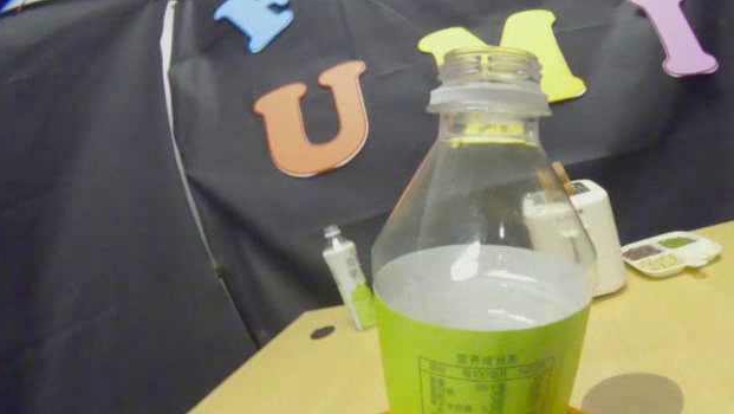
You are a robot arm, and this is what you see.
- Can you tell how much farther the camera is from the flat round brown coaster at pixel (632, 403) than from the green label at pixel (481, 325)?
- The flat round brown coaster at pixel (632, 403) is farther by 5.5 inches.
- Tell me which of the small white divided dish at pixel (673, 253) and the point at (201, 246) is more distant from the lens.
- The point at (201, 246) is further.
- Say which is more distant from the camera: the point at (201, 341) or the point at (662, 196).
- The point at (201, 341) is further.
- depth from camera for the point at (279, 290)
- About 37.2 inches.
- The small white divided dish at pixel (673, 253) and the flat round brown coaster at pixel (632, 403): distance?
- 15.2 inches or so.
